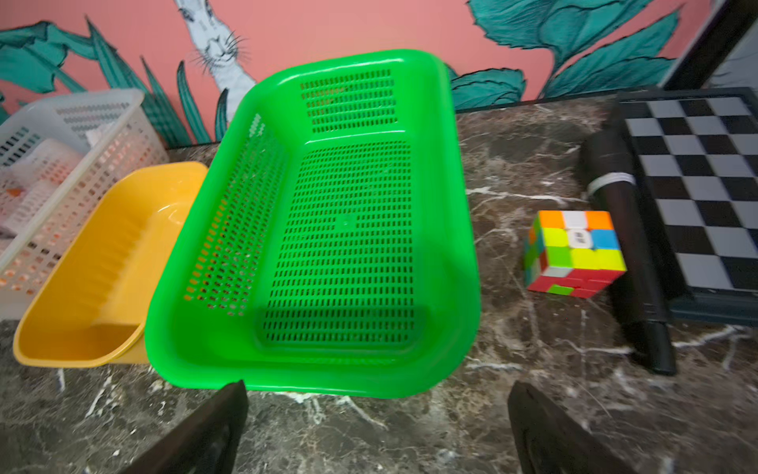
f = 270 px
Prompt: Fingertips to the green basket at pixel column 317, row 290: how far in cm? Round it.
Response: 22 centimeters.

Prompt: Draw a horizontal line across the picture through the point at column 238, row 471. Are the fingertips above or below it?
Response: Above.

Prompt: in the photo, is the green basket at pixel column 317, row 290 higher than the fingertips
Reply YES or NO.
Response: YES.

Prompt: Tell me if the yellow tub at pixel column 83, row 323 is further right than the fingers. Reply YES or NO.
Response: NO.

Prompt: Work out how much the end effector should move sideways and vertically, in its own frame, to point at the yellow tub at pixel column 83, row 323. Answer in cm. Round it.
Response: Left: 36 centimeters, then down: 14 centimeters.

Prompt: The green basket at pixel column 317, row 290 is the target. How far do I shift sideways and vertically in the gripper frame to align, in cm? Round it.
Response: Left: 7 centimeters, then down: 9 centimeters.

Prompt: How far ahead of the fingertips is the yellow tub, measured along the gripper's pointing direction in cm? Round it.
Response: 18 centimeters.

